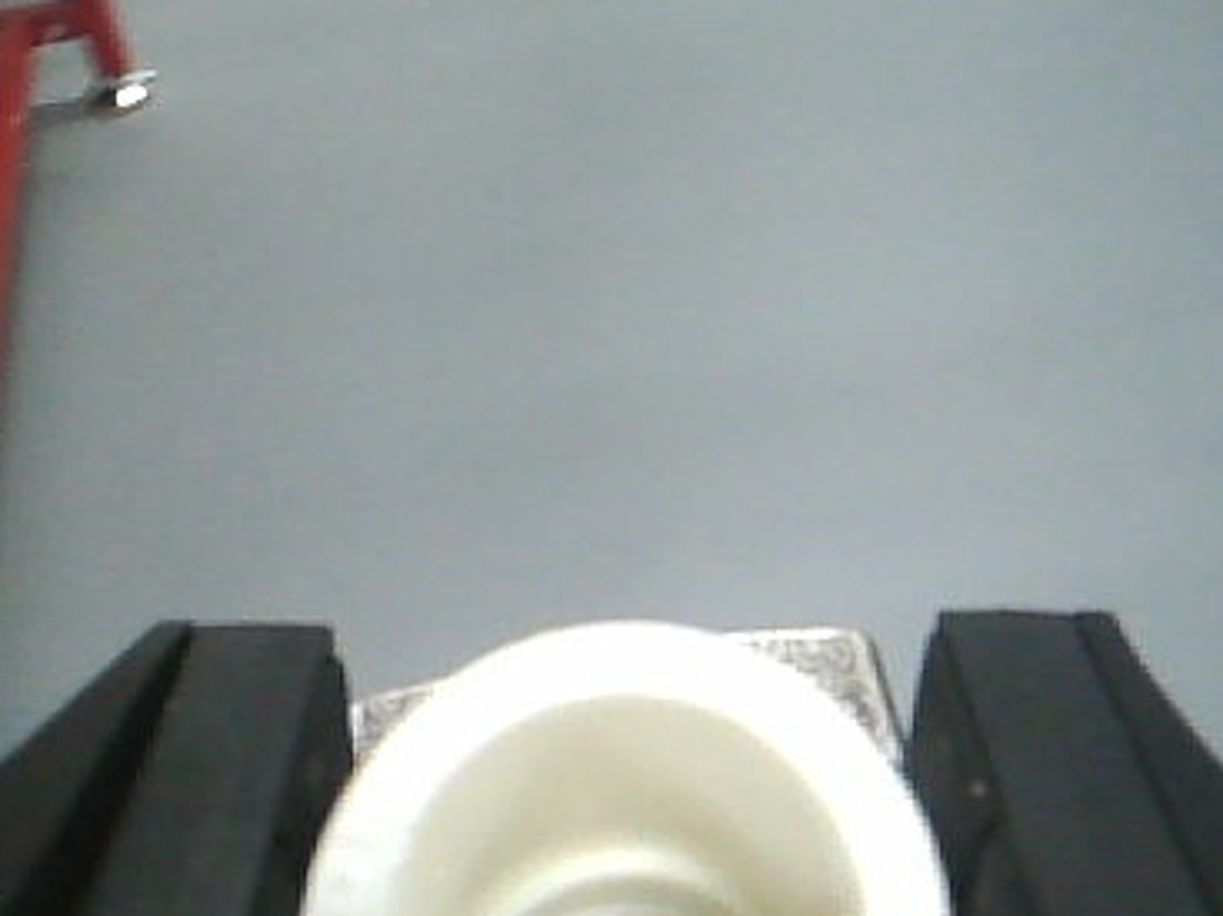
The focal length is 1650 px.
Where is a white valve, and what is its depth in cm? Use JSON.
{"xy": [578, 761], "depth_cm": 12.6}
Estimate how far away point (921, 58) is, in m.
1.925
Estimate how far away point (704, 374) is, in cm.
160.1
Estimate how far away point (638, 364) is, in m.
1.618
